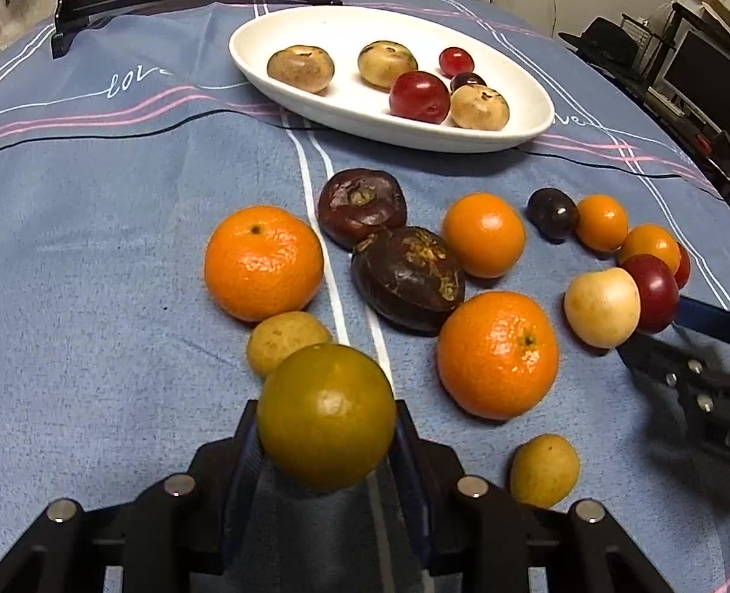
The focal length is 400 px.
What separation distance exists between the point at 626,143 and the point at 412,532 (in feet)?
1.342

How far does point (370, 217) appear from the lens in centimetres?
17.4

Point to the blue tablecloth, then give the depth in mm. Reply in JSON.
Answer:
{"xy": [17, 298], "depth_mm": 131}

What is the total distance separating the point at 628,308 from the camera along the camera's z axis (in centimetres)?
15.6

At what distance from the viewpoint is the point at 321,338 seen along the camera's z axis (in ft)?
0.429

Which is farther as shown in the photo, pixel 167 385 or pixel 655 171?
pixel 655 171

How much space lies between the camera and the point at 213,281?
13.3 centimetres

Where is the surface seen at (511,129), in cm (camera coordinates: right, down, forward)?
(11.2, -12.5, 27.1)

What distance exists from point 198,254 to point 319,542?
12.5 centimetres

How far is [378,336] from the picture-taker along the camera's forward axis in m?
0.158

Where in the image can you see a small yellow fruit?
[289,341]

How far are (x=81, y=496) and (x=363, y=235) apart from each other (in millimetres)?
152

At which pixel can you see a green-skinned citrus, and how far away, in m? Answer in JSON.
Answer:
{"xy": [326, 416], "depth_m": 0.092}

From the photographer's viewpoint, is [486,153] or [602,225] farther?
[486,153]

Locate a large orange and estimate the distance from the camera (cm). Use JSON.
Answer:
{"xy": [498, 354], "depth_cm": 12.2}

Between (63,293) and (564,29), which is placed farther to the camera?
(564,29)

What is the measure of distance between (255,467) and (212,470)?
0.018 m

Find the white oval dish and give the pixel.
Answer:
(528,128)

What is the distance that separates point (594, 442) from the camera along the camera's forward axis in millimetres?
145

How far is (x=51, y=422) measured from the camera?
10.8 cm

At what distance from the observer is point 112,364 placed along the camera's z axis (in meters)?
0.127

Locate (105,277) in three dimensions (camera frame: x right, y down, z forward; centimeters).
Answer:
(-11.1, -0.9, 14.7)
